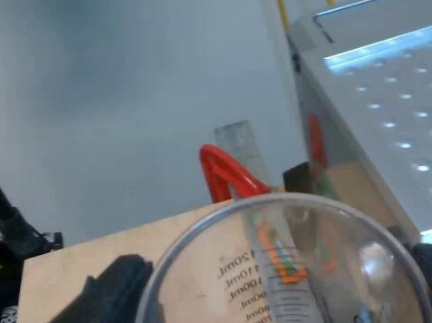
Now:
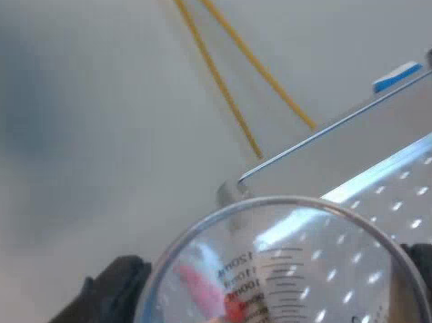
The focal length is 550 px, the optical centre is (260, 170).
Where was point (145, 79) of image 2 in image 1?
out of view
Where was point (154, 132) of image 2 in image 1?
[197, 33]
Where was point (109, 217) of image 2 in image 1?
[135, 109]
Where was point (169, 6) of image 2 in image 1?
out of view
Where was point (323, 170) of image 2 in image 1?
[403, 16]
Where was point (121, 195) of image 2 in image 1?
[151, 90]
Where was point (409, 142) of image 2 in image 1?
out of view
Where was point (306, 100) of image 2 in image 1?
hidden
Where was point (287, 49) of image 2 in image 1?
out of view
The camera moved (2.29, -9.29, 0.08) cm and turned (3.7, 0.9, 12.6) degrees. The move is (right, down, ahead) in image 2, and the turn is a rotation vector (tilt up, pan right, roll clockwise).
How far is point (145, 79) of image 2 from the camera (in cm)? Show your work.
Match in image 1: out of view, so can't triangulate
Depth by eye ≈ 105.7 cm
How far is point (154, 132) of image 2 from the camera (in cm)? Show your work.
Match in image 1: (197, 33)
Lens distortion: small
Without the rotation = (197, 33) rotated by (-3.7, -0.9, -12.6) degrees = (165, 87)
Disparity in y = 87 − 132 = -45 px
Pixels from centre = 87 − 170 = -83 px
Depth = (focal length × move down − pixels from centre × move ahead) ÷ disparity = (550 × (-9.29) − (-83) × 0.08) ÷ (-45) = (-5109.5 − (-6.64)) ÷ (-45) = -5102.86 ÷ (-45) = 113.4 cm
